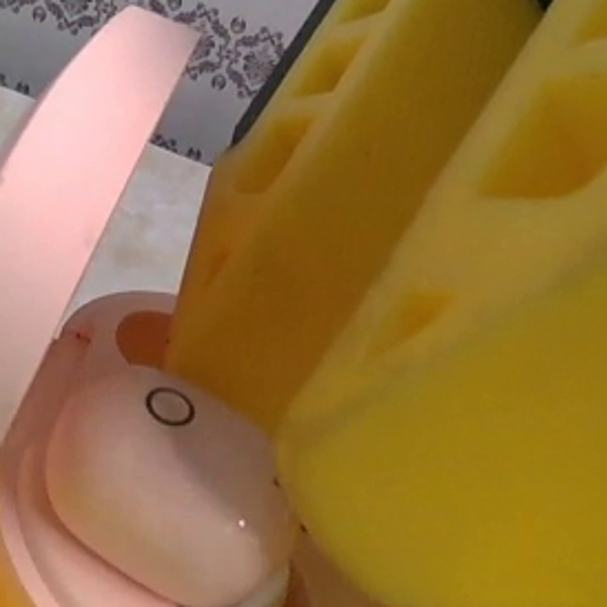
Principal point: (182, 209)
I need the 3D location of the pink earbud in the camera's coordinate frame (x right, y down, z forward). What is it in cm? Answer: [-0.2, 2.2, 7.2]
